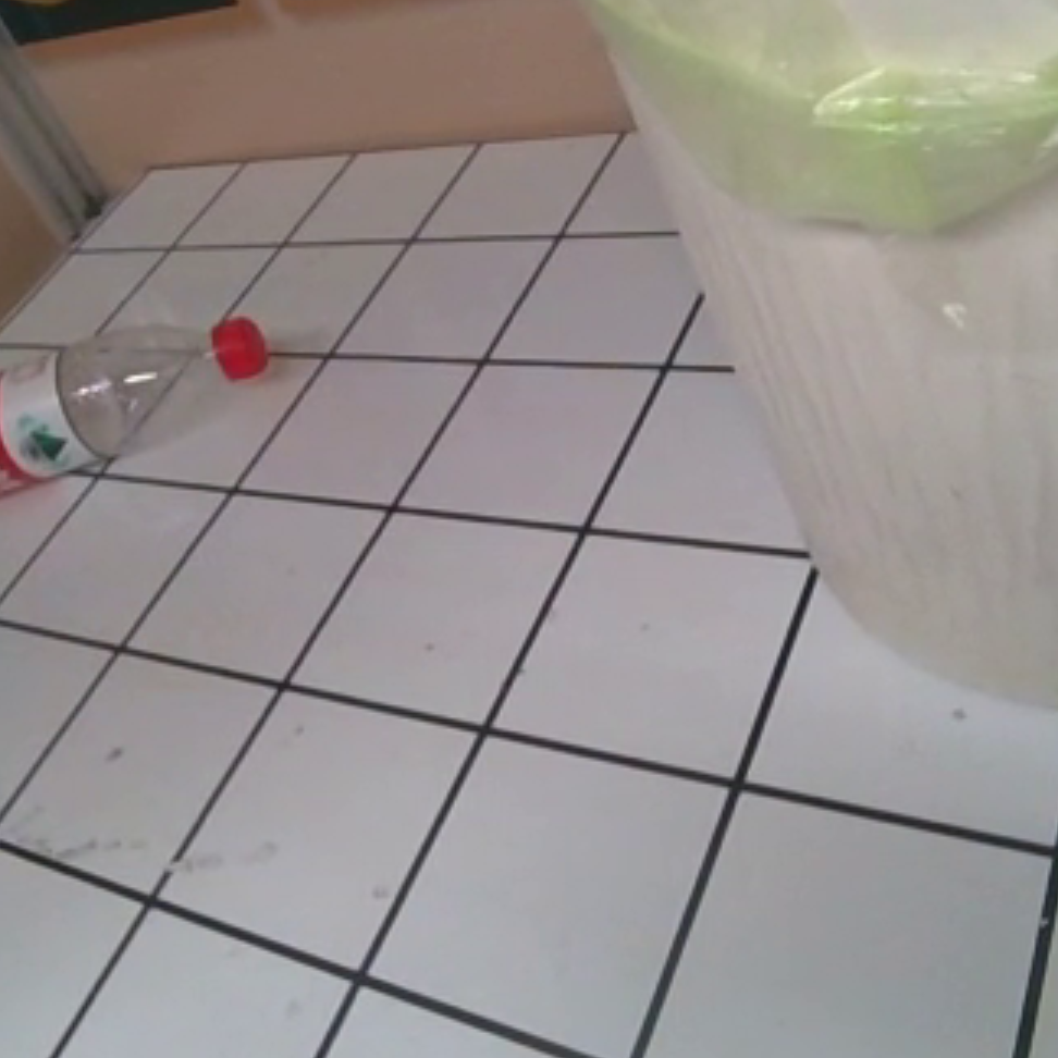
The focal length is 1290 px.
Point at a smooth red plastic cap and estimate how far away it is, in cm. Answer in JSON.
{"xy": [240, 341], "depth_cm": 66.8}
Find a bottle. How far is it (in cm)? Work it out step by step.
Location: (50, 416)
Opposite edges: (47, 353), (88, 464)
Size in pixels = √((88 − 47)² + (464 − 353)²) = 118 px
Actual size ≈ 6.1 cm
Distance = focal length × actual size ÷ size in pixels = 1290 × 6.1 ÷ 118 = 66.7 cm
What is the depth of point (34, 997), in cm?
47.1
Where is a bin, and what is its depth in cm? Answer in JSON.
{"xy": [1053, 31], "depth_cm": 23.0}
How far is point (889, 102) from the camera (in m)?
0.25
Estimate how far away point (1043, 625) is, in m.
0.38
